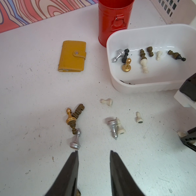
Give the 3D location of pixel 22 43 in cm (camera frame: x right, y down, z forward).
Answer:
(-27.5, -18.7, 38.3)

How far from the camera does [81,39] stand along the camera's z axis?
0.382 metres

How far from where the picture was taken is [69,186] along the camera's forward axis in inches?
2.66

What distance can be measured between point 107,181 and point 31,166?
175mm

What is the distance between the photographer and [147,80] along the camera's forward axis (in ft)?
1.039

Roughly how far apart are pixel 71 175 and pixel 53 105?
251 millimetres

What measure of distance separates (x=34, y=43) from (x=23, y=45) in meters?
0.041

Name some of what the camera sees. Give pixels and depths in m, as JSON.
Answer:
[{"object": "gold pawn", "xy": [70, 115], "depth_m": 0.274}, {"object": "yellow wallet", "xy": [73, 56], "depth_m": 0.334}, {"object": "red cup", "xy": [112, 16], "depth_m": 0.276}, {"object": "dark knight", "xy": [79, 110], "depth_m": 0.276}, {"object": "storage box", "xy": [147, 87], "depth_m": 0.250}, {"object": "silver pawn", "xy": [75, 141], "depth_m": 0.247}]

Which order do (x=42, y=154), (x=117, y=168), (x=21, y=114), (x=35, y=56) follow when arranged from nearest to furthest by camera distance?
1. (x=117, y=168)
2. (x=42, y=154)
3. (x=21, y=114)
4. (x=35, y=56)

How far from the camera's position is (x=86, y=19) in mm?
418

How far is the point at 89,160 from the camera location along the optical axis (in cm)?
24.9

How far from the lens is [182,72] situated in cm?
32.3

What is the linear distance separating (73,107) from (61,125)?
5.4 centimetres

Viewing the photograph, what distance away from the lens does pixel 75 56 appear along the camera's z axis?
33.2cm

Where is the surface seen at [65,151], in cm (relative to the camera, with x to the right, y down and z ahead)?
(-7.6, 11.8, 25.6)

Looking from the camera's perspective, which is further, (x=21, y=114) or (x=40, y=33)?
(x=40, y=33)

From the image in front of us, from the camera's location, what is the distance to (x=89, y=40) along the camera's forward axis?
37.7cm

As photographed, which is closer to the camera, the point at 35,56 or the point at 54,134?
the point at 54,134
